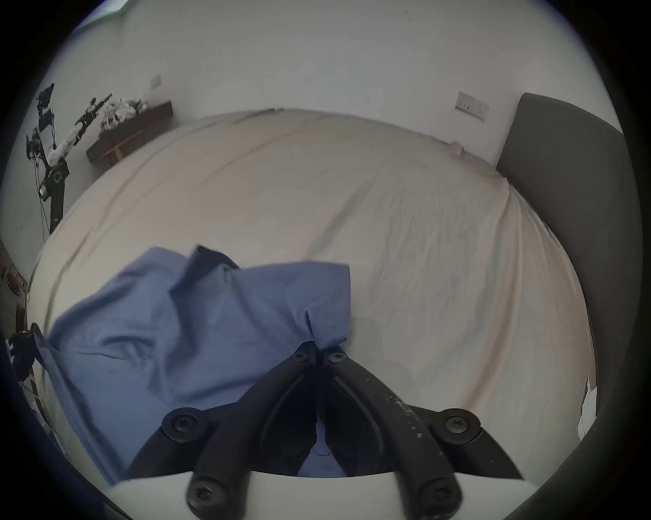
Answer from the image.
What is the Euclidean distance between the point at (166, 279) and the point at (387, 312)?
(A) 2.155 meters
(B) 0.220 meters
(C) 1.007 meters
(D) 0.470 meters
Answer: B
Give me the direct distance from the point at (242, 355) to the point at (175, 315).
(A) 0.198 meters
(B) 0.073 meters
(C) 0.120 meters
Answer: B
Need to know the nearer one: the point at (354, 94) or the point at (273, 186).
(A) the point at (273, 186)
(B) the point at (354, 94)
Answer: A
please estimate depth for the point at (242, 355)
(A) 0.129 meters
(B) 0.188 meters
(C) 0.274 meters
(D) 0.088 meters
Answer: A
